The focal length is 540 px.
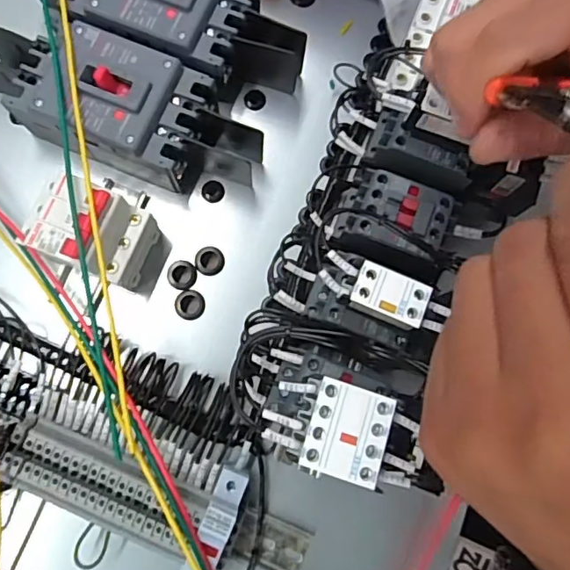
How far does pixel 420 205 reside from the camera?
33.5 centimetres

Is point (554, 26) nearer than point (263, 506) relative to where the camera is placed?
Yes

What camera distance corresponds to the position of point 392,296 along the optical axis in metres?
0.293

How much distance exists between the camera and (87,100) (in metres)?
0.352

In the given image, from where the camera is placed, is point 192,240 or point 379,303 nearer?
point 379,303

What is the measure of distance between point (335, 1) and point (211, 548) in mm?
424

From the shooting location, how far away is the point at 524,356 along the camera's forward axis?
139 mm

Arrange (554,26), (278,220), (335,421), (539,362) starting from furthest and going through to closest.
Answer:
(278,220) → (335,421) → (554,26) → (539,362)

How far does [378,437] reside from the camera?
27.8 cm

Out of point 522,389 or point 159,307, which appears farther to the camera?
point 159,307

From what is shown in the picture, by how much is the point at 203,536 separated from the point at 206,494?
2.9 cm

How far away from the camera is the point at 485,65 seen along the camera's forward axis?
0.215 metres

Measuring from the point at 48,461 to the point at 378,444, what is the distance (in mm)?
204

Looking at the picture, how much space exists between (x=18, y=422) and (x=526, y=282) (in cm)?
31.6

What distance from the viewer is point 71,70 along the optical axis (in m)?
0.352

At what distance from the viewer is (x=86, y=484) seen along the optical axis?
1.109ft

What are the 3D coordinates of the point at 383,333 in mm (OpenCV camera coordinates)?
(58, 28, 326)

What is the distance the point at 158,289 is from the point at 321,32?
253mm

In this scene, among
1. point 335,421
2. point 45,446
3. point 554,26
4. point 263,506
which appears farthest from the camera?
point 263,506

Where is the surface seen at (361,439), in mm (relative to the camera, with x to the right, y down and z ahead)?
(37, 76, 277)

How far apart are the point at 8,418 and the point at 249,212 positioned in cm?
22.3

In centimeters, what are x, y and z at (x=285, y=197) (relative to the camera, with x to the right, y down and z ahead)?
(0.0, -7.1, 42.7)

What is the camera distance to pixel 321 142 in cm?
42.8
